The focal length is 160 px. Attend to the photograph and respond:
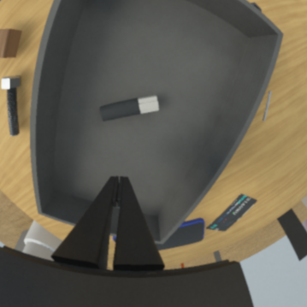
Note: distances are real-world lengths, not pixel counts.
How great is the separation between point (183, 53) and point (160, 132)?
74 mm

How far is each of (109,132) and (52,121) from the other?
0.176 ft

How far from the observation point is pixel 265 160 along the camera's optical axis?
0.587 ft

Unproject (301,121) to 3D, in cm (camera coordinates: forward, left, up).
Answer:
(15.4, -21.4, 4.5)

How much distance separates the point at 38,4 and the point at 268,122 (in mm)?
267

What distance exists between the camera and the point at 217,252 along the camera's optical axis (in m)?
1.326

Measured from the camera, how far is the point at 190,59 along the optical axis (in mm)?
113

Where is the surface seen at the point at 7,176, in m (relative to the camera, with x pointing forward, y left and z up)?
(0.154, 0.207, -0.033)

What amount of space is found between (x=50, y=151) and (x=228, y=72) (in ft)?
0.601

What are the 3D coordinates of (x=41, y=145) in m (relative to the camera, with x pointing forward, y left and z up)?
(0.105, 0.090, 0.008)

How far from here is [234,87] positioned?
122 mm

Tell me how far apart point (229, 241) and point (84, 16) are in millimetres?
425

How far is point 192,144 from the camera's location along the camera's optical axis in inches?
6.02

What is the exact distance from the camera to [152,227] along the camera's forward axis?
0.601ft

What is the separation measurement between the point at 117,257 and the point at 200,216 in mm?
196

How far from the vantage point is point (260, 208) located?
23.5cm

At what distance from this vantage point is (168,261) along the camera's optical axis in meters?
0.302

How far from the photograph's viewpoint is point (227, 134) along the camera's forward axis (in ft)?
0.393
